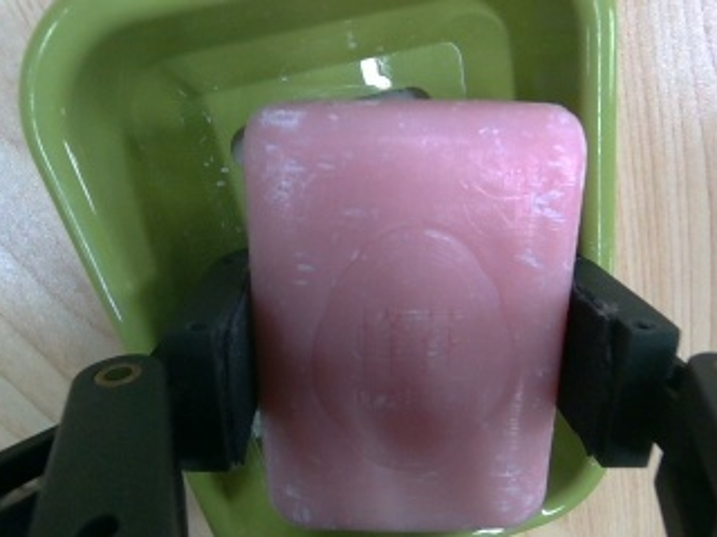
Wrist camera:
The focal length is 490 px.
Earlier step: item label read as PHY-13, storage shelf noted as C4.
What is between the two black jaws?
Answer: It is a pink bar that looks like soap.
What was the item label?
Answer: PHY-13
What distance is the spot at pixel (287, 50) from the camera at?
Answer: 9.3 centimetres
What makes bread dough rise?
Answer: Yeast
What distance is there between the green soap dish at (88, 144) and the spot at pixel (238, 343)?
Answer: 3.7 centimetres
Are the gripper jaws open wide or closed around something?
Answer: The jaws are closed around something.
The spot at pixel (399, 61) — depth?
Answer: 10.0 centimetres
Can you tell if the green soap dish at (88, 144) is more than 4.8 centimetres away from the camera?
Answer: yes
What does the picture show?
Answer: A black gripper holds a pink bar of soap over a green dish on a wood-grain surface.
